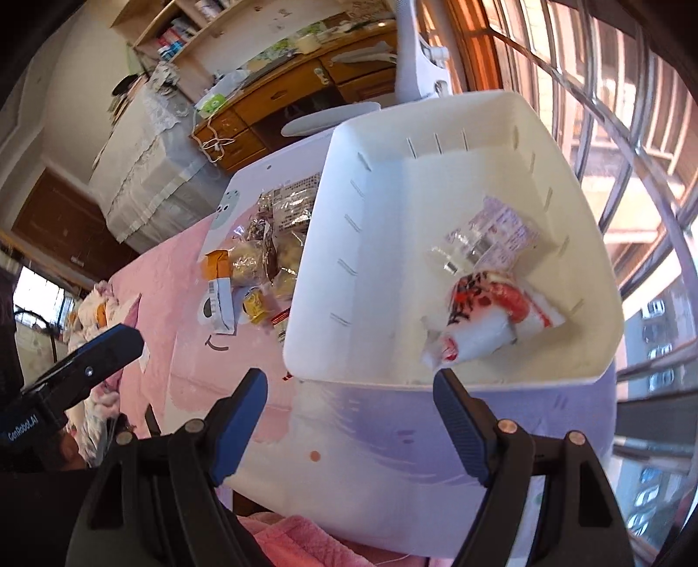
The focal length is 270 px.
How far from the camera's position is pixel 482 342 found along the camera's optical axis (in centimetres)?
16.1

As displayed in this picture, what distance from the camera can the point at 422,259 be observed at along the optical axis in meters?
0.276

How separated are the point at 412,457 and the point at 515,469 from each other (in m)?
0.185

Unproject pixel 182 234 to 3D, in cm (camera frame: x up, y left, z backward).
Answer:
(27.0, 68.4, -91.2)

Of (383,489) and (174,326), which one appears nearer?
(383,489)

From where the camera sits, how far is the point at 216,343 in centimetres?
38.3

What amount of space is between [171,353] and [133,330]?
2.333 ft

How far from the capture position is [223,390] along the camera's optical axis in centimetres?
34.1

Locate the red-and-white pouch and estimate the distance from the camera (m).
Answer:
(484, 323), 0.163 m

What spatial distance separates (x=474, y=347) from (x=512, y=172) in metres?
0.245

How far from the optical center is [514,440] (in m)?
0.062

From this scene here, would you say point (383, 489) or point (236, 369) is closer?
point (383, 489)

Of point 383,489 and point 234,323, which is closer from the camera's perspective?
point 383,489

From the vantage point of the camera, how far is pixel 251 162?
1.276 metres

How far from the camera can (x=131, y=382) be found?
77.8 centimetres

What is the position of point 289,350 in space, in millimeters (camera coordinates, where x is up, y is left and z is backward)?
(-38, 47, -202)

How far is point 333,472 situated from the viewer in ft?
0.765

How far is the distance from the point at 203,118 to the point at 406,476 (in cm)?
161.8

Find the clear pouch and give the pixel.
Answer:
(489, 240)
